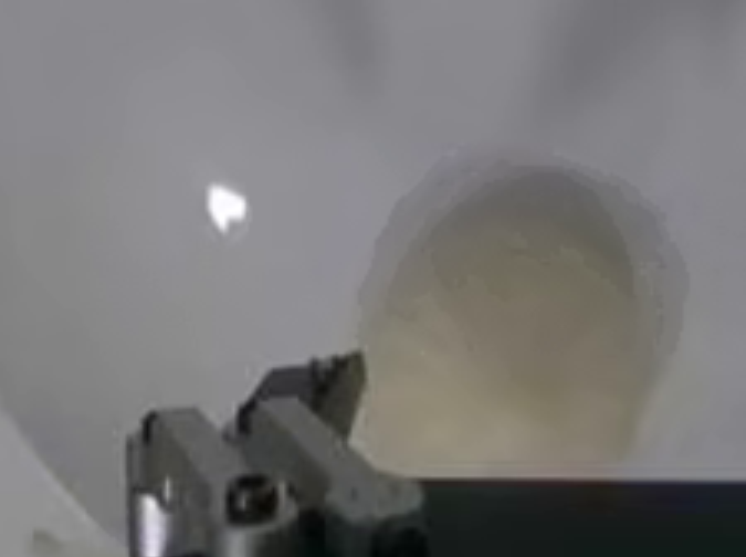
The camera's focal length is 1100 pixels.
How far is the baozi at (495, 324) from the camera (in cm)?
31.3
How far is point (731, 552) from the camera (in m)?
0.152
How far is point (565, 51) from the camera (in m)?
0.309
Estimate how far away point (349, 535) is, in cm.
14.6
